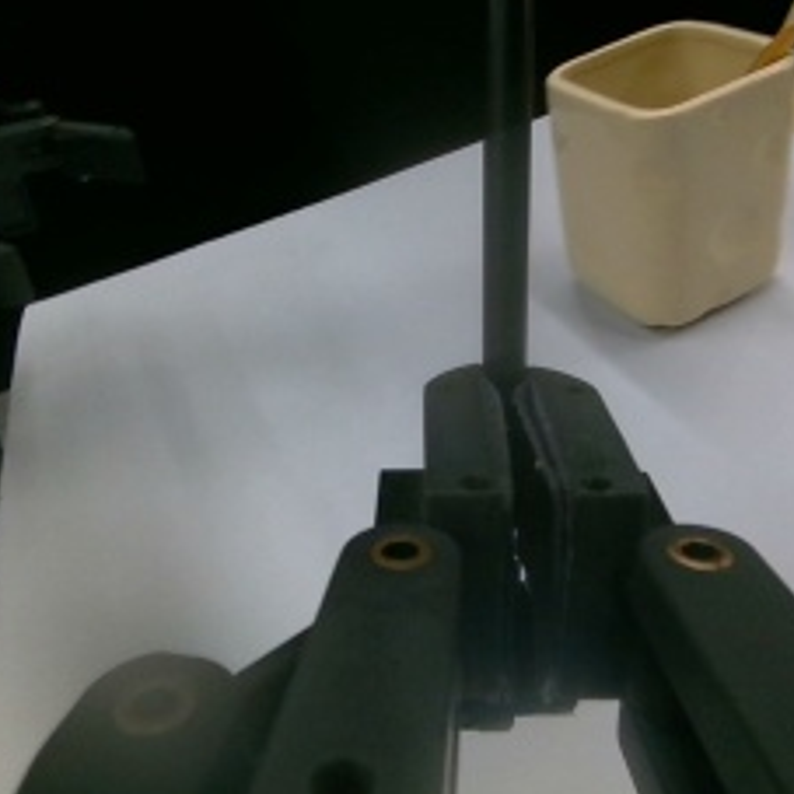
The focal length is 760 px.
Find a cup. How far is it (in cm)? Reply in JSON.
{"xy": [669, 120], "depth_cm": 28.5}
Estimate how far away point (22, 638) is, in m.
0.304
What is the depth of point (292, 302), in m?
0.451
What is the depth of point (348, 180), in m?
0.919
